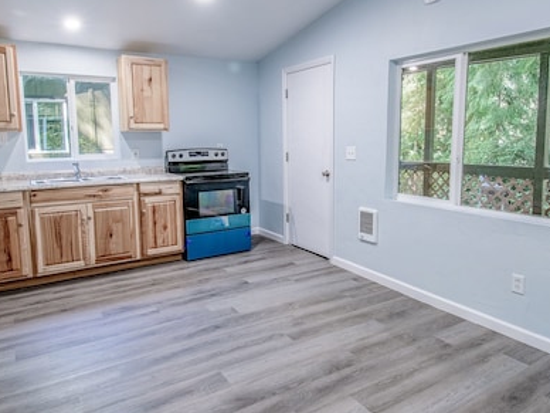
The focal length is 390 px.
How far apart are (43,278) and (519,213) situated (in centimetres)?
395

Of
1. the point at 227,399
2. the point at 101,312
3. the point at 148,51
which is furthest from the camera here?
the point at 148,51

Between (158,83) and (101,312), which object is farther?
(158,83)

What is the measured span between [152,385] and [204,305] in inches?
38.8

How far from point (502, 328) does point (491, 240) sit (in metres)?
0.59

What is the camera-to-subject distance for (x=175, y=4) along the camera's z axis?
341cm

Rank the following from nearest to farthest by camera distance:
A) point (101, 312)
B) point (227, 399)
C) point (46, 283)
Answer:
point (227, 399), point (101, 312), point (46, 283)

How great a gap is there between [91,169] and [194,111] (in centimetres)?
136

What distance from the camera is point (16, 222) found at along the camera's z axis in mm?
3408

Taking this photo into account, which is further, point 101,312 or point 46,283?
point 46,283

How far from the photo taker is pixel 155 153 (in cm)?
458

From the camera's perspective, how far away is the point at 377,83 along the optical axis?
11.1 feet

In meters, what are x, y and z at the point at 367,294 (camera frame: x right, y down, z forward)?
(0.78, 0.73, 3.35)

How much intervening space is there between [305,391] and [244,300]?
1213 mm

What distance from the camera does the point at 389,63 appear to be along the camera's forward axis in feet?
10.7

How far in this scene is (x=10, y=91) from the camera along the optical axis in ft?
11.4

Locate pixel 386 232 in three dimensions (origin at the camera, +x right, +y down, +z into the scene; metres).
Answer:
(0.98, 0.21, 3.48)

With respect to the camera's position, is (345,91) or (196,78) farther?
(196,78)

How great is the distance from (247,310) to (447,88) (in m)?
2.31

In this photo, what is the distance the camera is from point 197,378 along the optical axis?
223 cm

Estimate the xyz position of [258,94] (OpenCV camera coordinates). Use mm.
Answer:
(-217, -1501, 5148)

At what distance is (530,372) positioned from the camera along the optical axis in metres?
2.27

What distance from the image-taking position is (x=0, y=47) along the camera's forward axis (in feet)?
11.1
